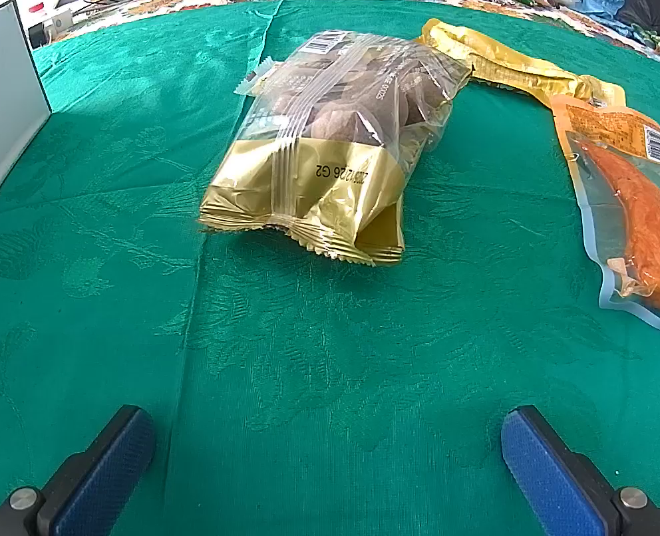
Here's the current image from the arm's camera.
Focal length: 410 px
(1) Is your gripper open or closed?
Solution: It's open.
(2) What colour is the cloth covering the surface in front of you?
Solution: The cloth is green.
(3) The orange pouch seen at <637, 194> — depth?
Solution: 16.1cm.
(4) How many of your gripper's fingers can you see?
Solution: Two fingers.
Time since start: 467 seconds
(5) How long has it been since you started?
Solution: It has been 467 seconds since I started.
